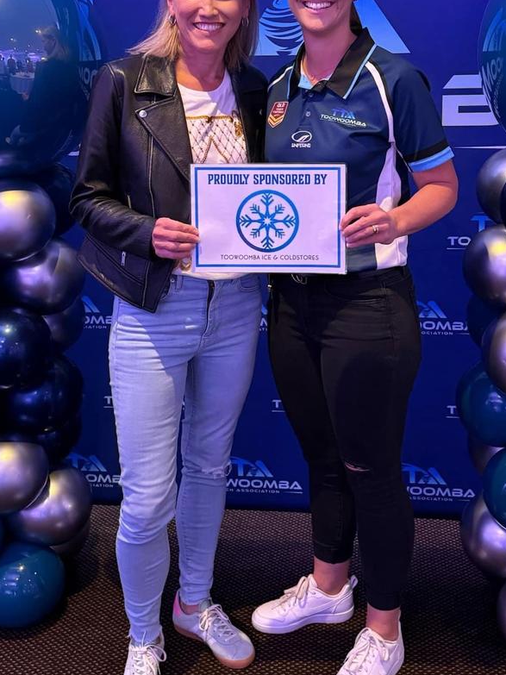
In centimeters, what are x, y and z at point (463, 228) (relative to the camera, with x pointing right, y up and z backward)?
(72, 37, -270)

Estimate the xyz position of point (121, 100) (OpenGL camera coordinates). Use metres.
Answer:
(-0.28, 0.51, -1.66)

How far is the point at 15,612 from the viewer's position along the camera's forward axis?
220 centimetres

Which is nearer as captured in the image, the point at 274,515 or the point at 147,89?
the point at 147,89

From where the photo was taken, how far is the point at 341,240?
1.64 meters

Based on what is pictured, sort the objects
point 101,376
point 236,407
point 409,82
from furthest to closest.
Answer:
point 101,376 → point 236,407 → point 409,82

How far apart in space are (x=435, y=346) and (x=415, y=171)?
1.22m

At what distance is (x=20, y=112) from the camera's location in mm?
1843

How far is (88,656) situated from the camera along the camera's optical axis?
2.17m

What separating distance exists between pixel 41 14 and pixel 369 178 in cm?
87

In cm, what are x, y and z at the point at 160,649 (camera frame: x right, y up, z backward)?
(-23, -79, -204)

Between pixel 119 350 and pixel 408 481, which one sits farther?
pixel 408 481

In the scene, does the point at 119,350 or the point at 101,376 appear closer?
the point at 119,350

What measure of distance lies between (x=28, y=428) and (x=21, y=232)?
564 mm

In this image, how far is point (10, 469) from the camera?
2.09 metres

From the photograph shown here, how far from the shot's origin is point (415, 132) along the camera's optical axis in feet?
5.38

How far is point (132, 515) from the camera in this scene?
184cm

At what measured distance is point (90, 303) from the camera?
9.61 feet

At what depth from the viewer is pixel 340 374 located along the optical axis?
5.82ft

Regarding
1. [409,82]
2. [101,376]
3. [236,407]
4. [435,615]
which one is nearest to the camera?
[409,82]

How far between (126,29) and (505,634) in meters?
2.20

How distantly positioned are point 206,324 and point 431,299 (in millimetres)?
1253

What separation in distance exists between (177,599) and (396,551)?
0.67m
